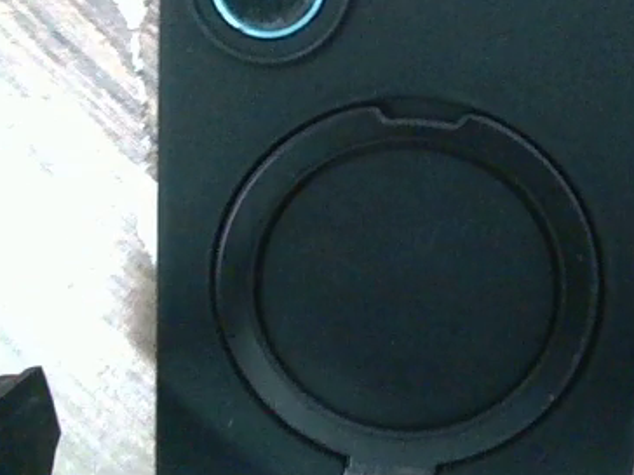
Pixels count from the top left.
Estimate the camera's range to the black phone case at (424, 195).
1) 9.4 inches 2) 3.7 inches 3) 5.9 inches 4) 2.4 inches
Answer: 2
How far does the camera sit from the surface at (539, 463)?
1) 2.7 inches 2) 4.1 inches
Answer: 2
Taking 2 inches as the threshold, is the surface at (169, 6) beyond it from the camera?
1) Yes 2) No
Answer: 1
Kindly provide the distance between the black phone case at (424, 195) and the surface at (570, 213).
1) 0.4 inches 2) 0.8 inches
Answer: 2
